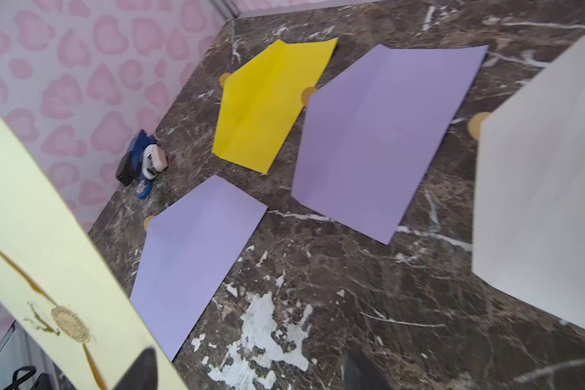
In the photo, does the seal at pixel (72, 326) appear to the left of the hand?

yes

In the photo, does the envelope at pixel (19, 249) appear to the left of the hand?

yes

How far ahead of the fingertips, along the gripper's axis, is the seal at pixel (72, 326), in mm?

Approximately 52 millimetres.

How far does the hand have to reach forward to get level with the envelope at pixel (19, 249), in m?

0.058 metres more.

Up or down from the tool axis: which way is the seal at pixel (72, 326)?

It's down.

